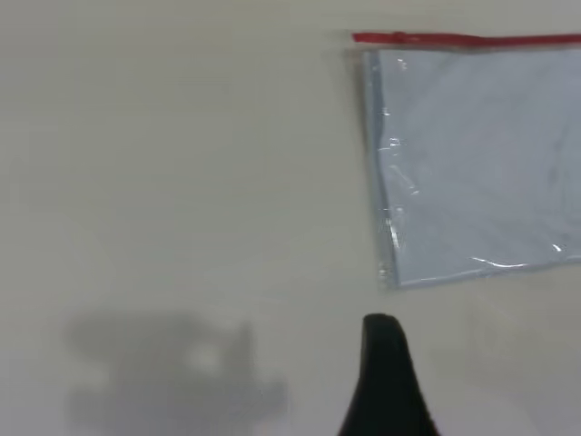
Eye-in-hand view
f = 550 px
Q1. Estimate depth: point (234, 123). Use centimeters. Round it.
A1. 49cm, roughly.

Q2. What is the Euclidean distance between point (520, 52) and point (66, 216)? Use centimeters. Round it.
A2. Around 46cm, point to point.

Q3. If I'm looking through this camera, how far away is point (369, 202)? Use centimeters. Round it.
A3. That's 50cm.

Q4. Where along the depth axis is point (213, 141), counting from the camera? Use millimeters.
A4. It's about 487mm away.

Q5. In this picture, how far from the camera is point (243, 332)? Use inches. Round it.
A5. Around 18in.

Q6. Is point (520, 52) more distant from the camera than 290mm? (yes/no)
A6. Yes

